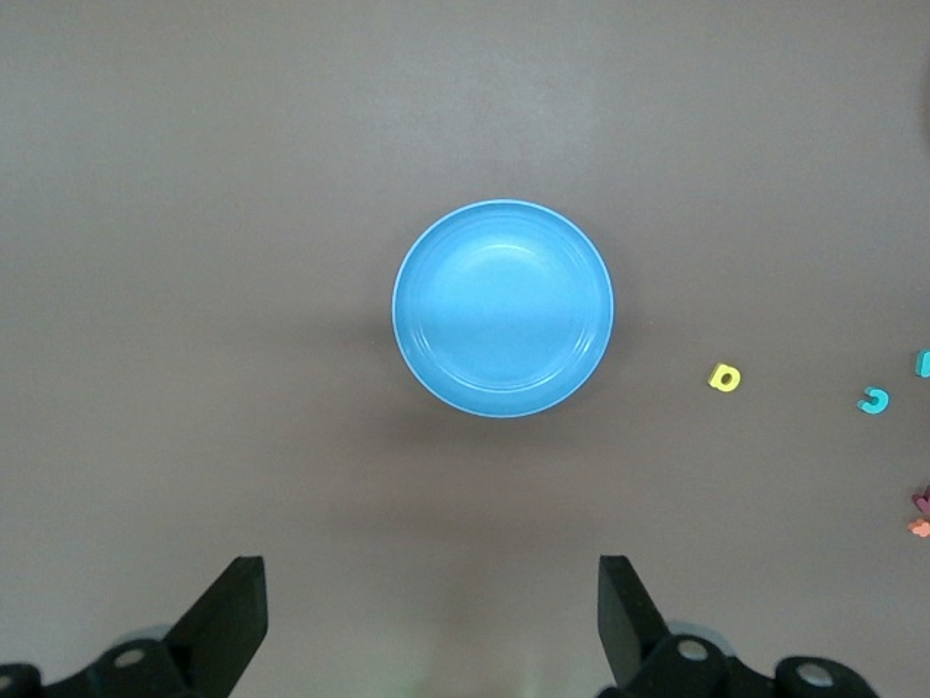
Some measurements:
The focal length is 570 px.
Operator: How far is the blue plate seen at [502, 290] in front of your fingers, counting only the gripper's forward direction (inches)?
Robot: 14.2
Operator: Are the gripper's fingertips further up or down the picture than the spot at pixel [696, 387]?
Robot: down
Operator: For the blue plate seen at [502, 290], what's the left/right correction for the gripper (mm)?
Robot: right: 39
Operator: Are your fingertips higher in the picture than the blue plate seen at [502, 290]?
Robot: no
